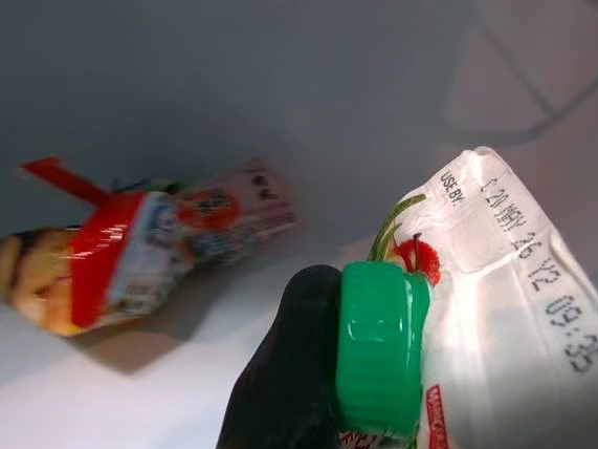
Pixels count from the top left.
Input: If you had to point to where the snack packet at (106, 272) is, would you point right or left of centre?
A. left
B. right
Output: A. left
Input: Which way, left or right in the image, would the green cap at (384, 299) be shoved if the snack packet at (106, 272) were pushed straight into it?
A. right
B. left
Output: A. right
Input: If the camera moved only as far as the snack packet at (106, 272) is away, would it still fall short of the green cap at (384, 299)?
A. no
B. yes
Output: A. no
